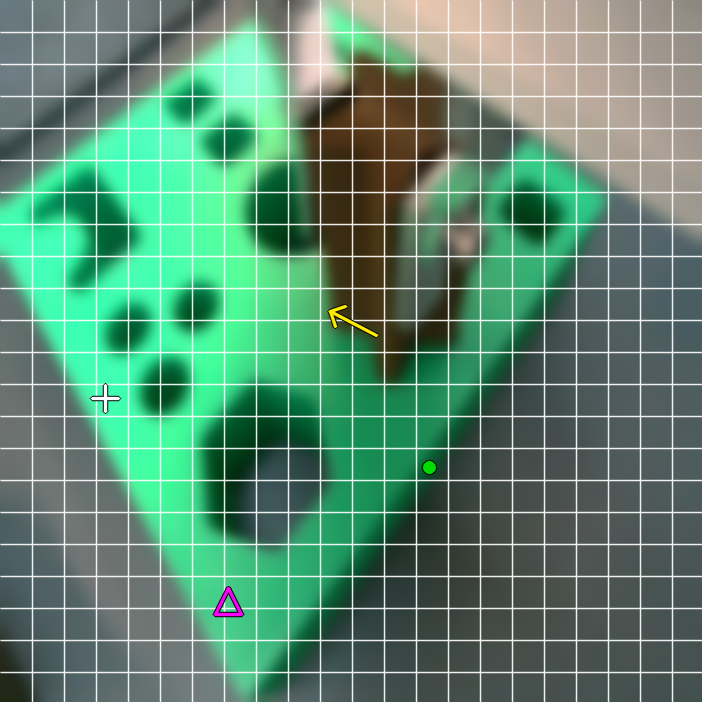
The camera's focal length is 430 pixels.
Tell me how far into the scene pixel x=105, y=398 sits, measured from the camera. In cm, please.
17.9 cm
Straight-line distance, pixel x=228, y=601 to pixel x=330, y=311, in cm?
9.0 cm
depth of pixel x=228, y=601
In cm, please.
14.7 cm
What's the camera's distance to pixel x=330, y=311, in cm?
17.8 cm
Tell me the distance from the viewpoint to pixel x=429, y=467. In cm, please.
18.7 cm
